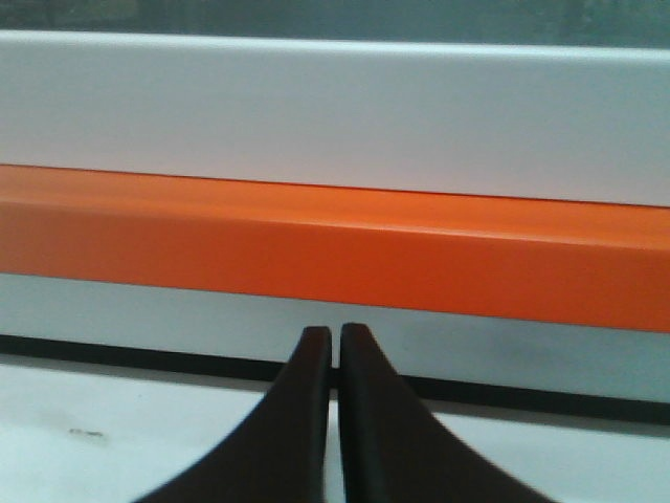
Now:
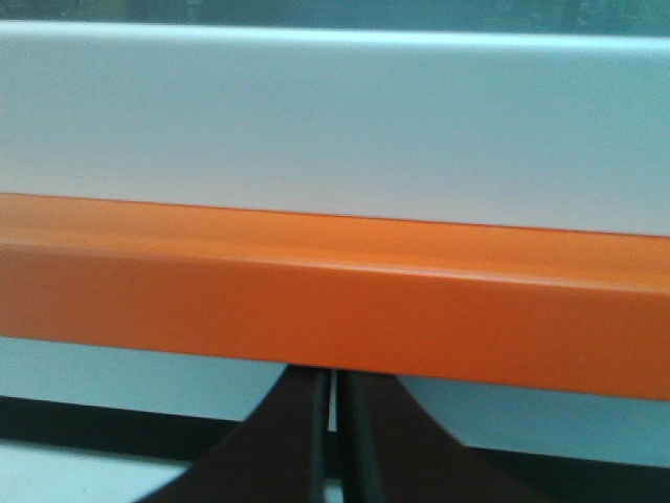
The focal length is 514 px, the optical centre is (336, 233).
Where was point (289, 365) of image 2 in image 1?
on the gripper
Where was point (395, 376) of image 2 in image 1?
on the gripper
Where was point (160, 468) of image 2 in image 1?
[201, 382]
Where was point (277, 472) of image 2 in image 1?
on the gripper
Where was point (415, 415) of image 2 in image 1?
on the gripper
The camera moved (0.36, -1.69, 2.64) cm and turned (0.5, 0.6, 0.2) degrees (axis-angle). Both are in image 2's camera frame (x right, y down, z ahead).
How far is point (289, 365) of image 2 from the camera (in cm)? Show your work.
Same point in image 1: it moves with the camera, so can't triangulate
Estimated depth ≈ 9.4 cm
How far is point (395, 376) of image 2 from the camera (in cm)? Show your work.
Same point in image 1: it moves with the camera, so can't triangulate
Estimated depth ≈ 9.1 cm
